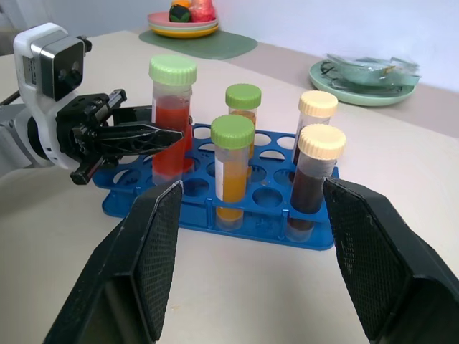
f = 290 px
depth reading for the blue rack ... 10.6 in.
the green cap at (232, 130) camera depth ... 8.7 in.
width (the green cap at (232, 130)) ... 1.3 in.
straight-line distance the blue rack at (265, 204) to the green cap at (232, 130) ... 3.4 in.
